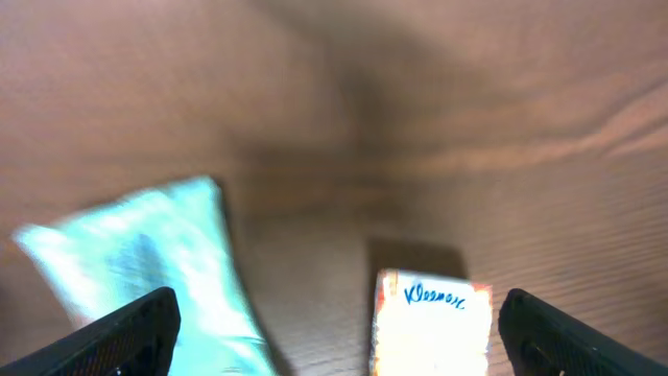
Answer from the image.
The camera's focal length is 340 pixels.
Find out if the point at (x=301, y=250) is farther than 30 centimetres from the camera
No.
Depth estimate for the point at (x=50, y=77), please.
19.3 centimetres.
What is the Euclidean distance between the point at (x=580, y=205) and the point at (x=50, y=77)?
31.9 centimetres.
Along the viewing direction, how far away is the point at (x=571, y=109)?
21.4 centimetres.
